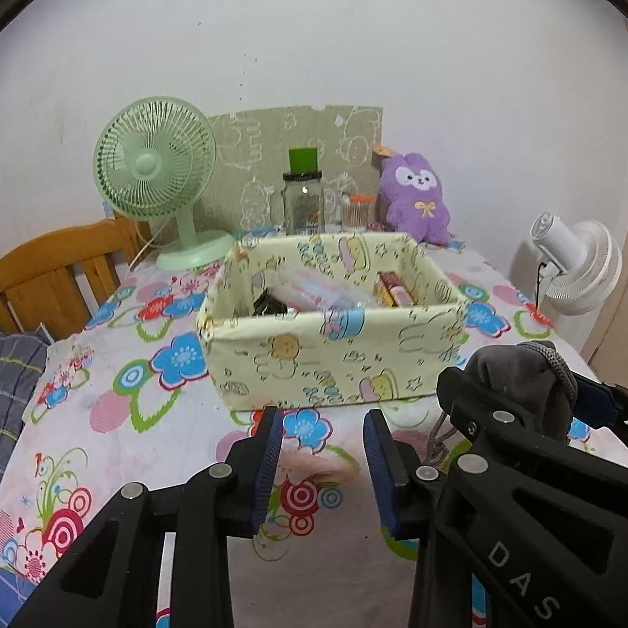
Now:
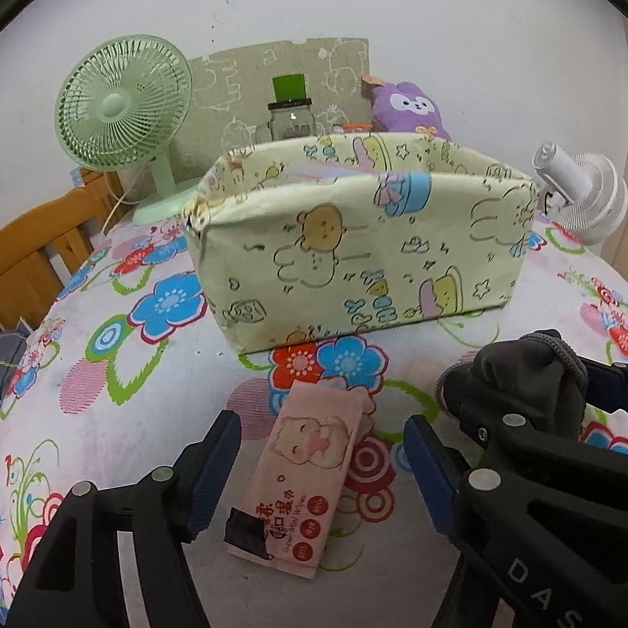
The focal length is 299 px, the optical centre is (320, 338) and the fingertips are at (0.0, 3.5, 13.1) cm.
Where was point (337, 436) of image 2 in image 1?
[286, 476]
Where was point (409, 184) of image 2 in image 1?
[347, 319]
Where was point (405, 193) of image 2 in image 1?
[343, 325]
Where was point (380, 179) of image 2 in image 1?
[325, 317]
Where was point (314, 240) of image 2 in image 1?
[280, 352]
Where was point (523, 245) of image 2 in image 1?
[453, 352]
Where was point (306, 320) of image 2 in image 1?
[276, 397]
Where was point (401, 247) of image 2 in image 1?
[343, 357]
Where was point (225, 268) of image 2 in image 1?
[222, 362]
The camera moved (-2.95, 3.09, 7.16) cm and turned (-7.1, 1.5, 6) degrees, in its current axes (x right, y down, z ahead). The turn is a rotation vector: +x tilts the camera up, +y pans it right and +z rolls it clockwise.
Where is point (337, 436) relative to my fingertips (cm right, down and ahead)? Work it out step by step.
Same point in image 1: (286, 476)
Lens distortion: too large to triangulate
Depth by eye ≈ 13.1 cm
Right of the camera ≈ 0.8 cm
Down from the camera ≈ 4.5 cm
Offset = (right, down, depth) − fingertips = (0.8, 4.5, 13.1) − (0.0, 3.5, 13.1) = (0.8, 1.0, 0.0) cm
Is that point where the fingertips would close? yes
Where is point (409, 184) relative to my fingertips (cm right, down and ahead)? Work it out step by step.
Same point in image 1: (347, 319)
Lens distortion: too large to triangulate
Depth by eye ≈ 11.3 cm
Right of the camera ≈ 3.9 cm
Down from the camera ≈ -6.7 cm
Offset = (right, down, depth) − fingertips = (3.9, -6.7, 11.3) − (0.0, 3.5, 13.1) = (3.9, -10.2, -1.8) cm
Is that point where the fingertips would close? no
